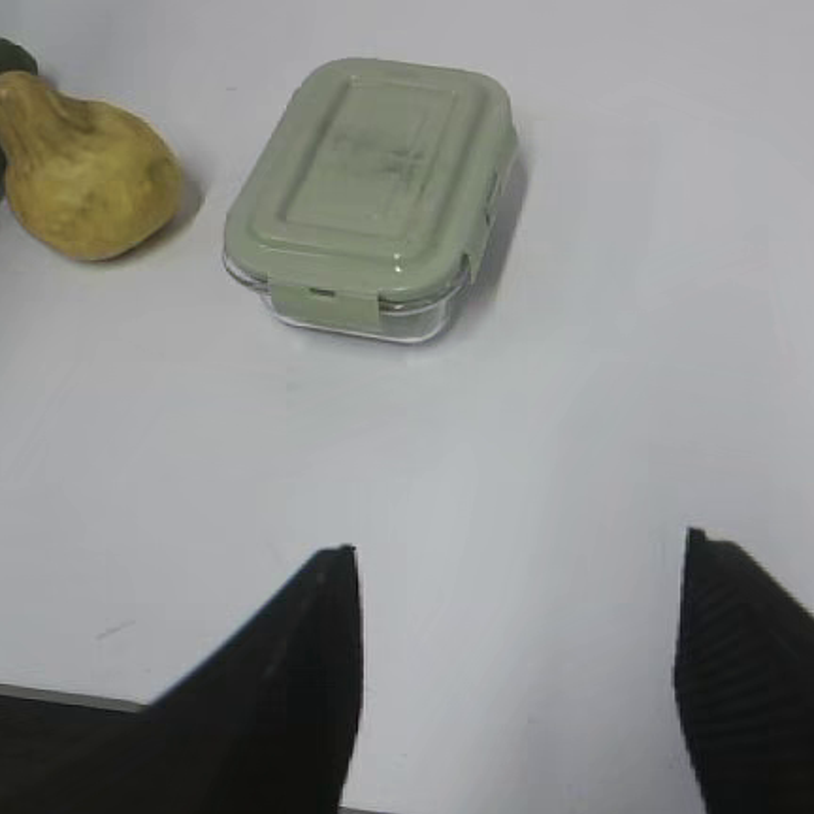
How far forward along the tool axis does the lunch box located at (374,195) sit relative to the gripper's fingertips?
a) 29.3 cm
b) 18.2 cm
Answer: a
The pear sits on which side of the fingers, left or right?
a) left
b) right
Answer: a
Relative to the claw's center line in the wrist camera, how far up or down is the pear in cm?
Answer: up by 0.3 cm
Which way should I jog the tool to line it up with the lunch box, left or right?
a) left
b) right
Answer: a
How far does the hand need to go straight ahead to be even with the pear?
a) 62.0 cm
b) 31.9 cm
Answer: b
